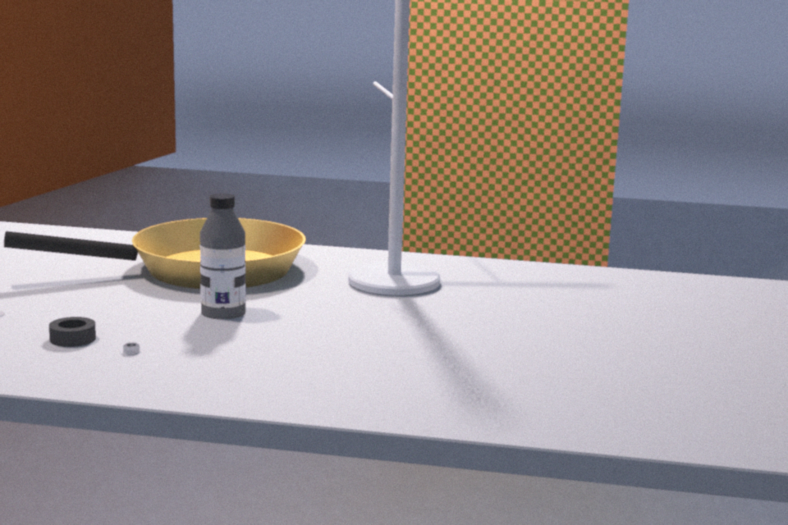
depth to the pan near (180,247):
1.7 m
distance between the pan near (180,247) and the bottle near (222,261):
0.3 m
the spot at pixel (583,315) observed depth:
1.5 m
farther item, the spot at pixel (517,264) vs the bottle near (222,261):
The spot at pixel (517,264)
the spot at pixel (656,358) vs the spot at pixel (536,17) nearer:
The spot at pixel (656,358)
